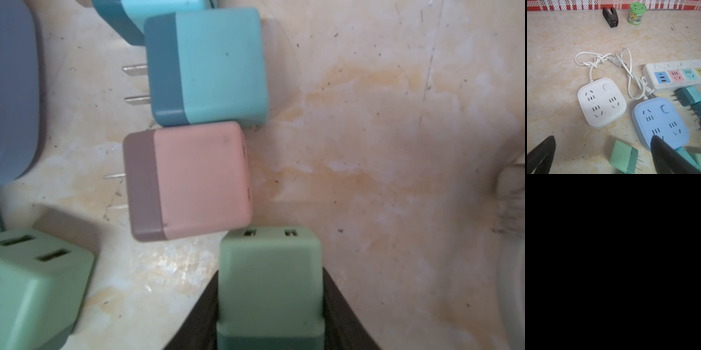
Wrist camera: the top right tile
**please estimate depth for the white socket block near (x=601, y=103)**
Maybe 21.9 centimeters.

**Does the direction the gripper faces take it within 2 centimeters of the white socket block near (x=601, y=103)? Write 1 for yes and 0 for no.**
0

